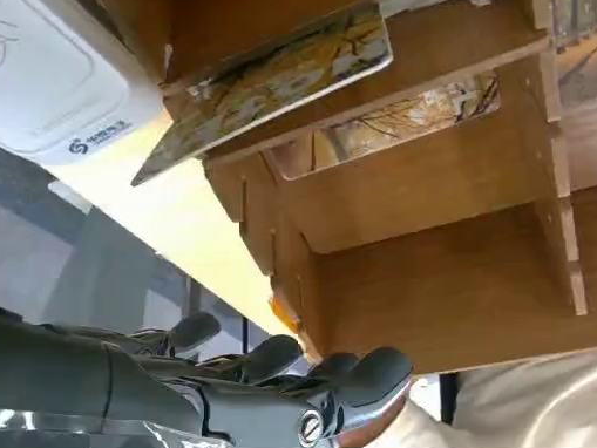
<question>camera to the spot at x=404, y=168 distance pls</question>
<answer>roughly 8.3 inches</answer>
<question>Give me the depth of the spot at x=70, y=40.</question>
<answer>roughly 7.5 inches</answer>
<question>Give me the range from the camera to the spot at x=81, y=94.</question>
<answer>roughly 8.4 inches</answer>
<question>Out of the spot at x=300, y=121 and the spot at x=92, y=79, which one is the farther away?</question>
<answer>the spot at x=92, y=79</answer>
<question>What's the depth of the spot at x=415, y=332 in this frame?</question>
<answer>roughly 8.2 inches</answer>
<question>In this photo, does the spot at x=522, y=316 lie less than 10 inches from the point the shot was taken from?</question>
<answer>yep</answer>
